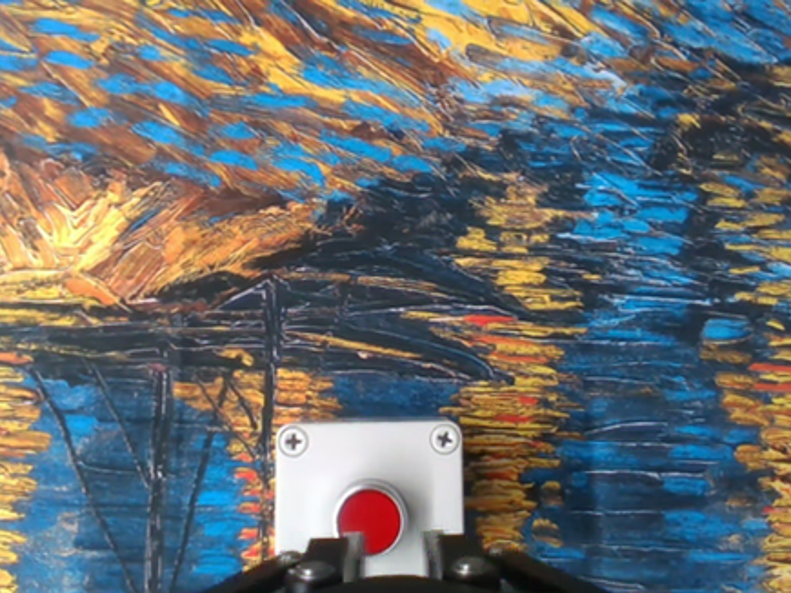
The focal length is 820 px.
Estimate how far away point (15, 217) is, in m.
0.380
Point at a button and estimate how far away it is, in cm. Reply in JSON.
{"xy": [371, 515], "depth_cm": 28.7}
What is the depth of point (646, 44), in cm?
39.5
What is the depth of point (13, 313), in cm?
37.6
